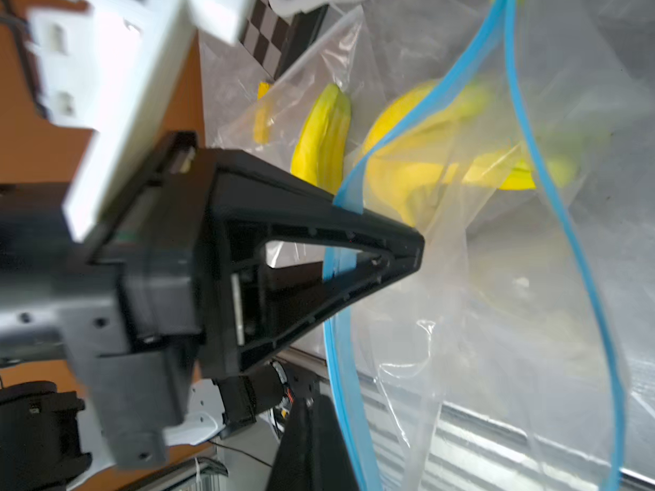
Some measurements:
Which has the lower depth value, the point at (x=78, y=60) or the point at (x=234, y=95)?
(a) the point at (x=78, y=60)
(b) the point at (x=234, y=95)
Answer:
(a) the point at (x=78, y=60)
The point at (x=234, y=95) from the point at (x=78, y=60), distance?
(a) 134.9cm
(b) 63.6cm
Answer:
(b) 63.6cm
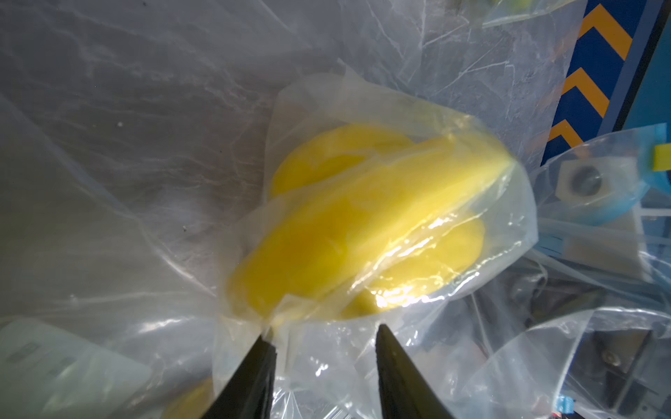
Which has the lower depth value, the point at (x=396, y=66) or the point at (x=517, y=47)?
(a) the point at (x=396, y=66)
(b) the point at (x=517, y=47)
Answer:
(a) the point at (x=396, y=66)
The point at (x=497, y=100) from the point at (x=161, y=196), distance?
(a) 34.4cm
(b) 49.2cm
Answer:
(a) 34.4cm
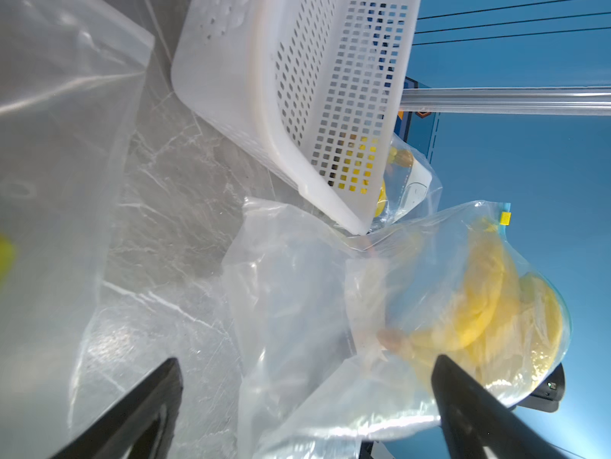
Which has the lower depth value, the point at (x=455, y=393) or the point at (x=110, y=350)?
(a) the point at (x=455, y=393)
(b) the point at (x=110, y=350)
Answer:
(a) the point at (x=455, y=393)
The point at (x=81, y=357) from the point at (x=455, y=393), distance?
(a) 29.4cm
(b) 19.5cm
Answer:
(b) 19.5cm
